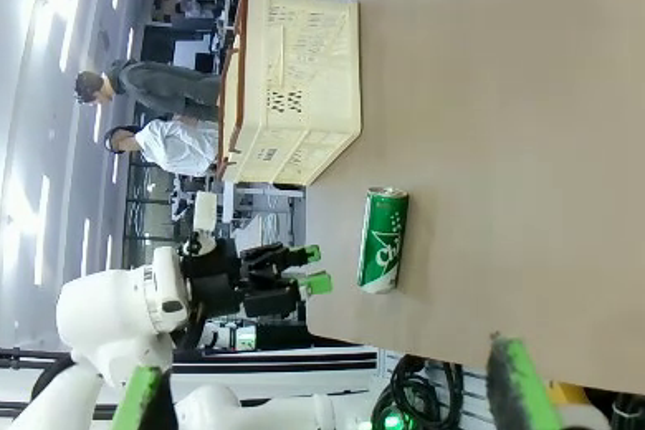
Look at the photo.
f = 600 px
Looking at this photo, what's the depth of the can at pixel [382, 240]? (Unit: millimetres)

Close to 774 millimetres.

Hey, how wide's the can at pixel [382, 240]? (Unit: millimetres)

My estimate is 52 millimetres.

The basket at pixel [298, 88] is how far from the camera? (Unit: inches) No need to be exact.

The basket at pixel [298, 88] sits about 37 inches away.

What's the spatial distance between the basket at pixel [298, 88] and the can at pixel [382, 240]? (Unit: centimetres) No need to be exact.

About 31 centimetres, straight-line.

